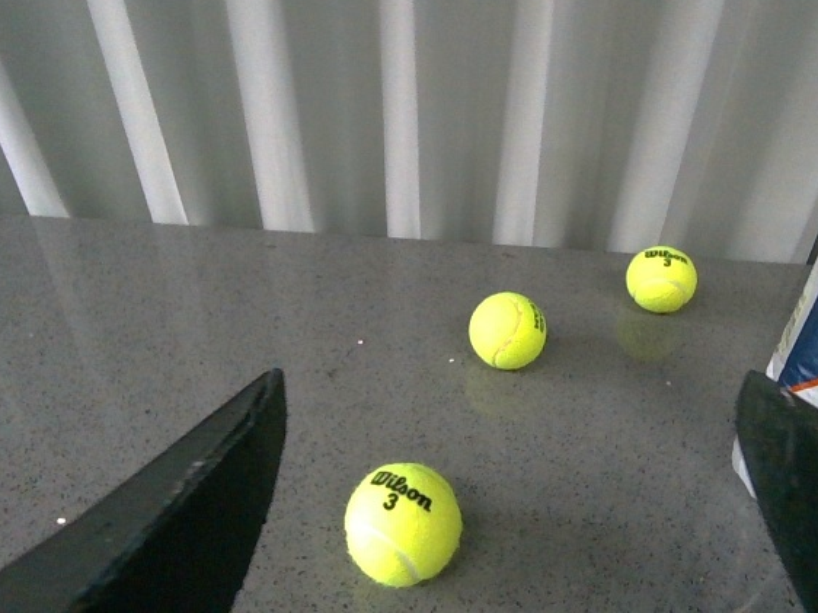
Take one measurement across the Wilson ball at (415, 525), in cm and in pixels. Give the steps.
True size ≈ 6.8 cm
Edge pixels: (344, 525), (463, 525)
Size in the image = 463 - 344 = 119 px
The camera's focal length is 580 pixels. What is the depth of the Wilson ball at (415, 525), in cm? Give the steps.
Distance = focal length * true size / size in the image = 580 * 6.8 / 119 = 33.1 cm
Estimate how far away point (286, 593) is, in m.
0.331
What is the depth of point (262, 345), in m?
0.524
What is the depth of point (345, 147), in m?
0.679
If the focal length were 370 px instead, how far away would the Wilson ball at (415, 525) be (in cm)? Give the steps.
Distance = focal length * true size / size in the image = 370 * 6.8 / 119 = 21.1 cm
